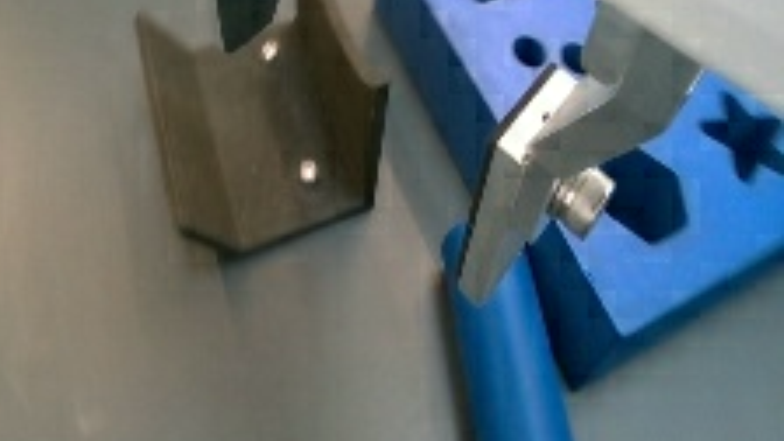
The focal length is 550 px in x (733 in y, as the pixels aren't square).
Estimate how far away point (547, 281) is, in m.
0.263
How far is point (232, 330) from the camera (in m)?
0.277
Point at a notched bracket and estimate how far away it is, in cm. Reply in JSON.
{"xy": [267, 141], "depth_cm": 31.9}
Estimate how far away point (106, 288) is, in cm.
28.5
